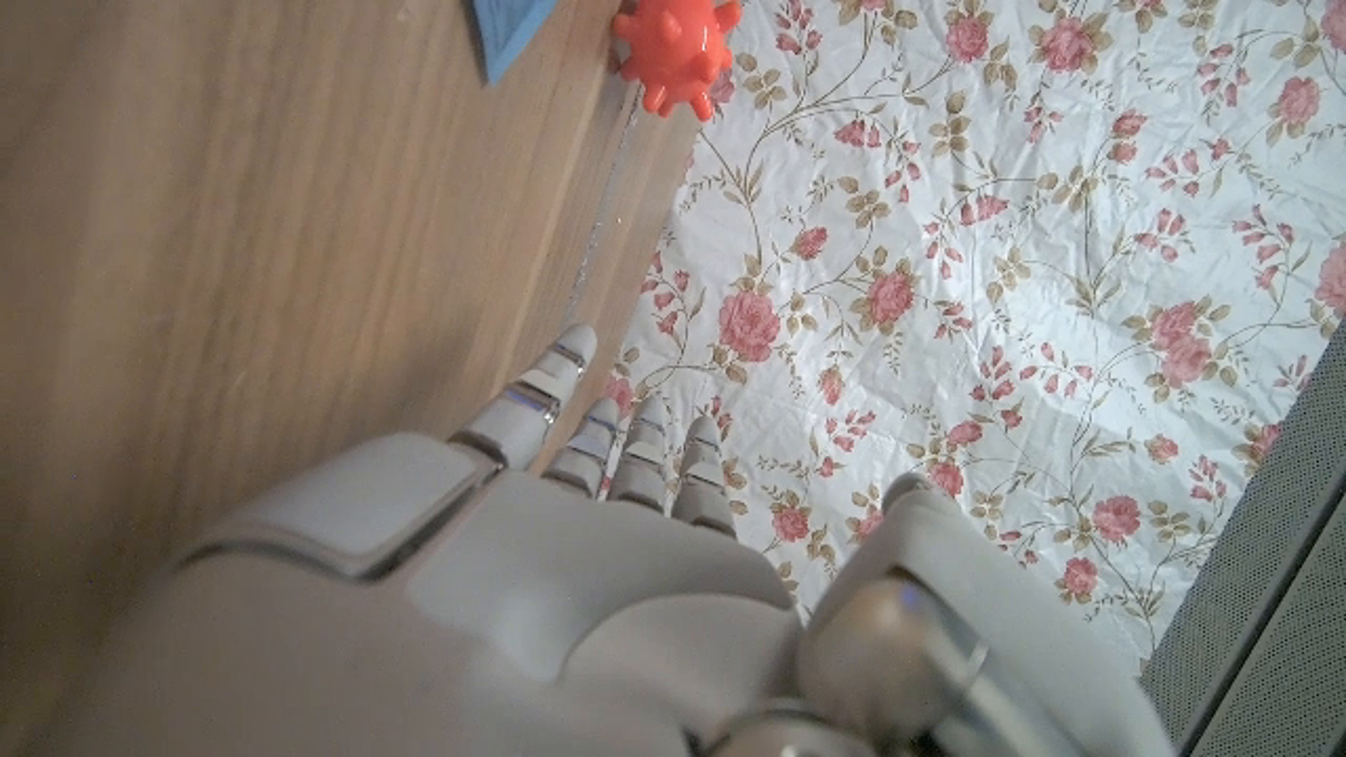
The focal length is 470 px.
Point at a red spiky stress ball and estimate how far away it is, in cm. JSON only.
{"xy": [676, 30], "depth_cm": 22.2}
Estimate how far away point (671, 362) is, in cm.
60.3
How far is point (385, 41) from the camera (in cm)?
11.3
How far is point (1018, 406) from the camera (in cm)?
59.7
